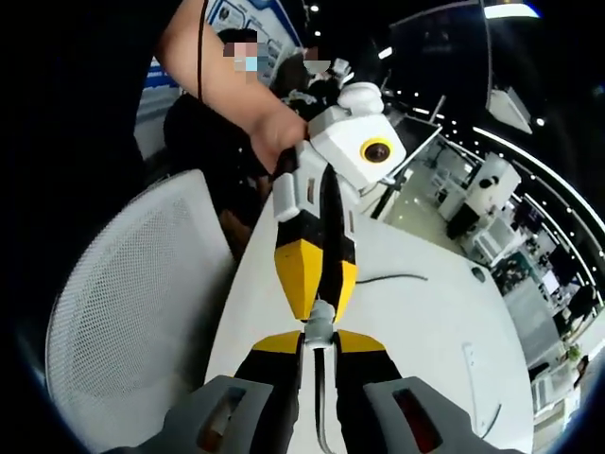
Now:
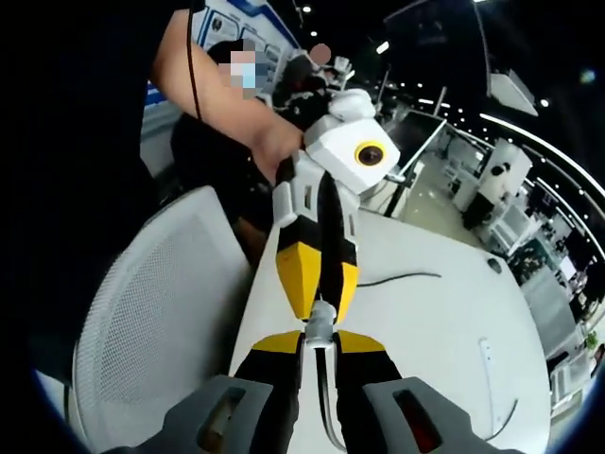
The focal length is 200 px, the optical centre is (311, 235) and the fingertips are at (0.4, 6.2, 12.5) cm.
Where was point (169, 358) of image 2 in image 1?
[146, 350]
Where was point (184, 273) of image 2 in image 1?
[165, 261]
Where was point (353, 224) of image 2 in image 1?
[352, 221]
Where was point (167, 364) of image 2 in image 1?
[144, 356]
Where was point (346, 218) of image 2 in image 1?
[346, 214]
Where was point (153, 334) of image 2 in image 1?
[129, 322]
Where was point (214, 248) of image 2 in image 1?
[198, 237]
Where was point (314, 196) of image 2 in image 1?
[316, 190]
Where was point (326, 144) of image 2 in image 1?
[332, 136]
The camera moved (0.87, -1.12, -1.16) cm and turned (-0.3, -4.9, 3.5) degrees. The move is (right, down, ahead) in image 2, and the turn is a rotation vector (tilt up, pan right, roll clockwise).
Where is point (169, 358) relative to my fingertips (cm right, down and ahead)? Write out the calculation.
Match in image 1: (146, 350)
Lens distortion: too large to triangulate
Depth: about 17.9 cm
Right of the camera: about -19.2 cm
Down from the camera: about 16.7 cm
From the fingertips = (right, down, depth) - fingertips = (-19.2, 16.7, 17.9) - (0.4, 6.2, 12.5) = (-19.6, 10.5, 5.4) cm
Between the fingers? no
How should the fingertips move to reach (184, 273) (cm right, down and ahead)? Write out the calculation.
Match in image 1: (165, 261)
Lens distortion: too large to triangulate
Depth: about 25.3 cm
Right of the camera: about -19.1 cm
Down from the camera: about 5.8 cm
From the fingertips = (right, down, depth) - fingertips = (-19.1, 5.8, 25.3) - (0.4, 6.2, 12.5) = (-19.5, -0.4, 12.8) cm
Between the fingers? no
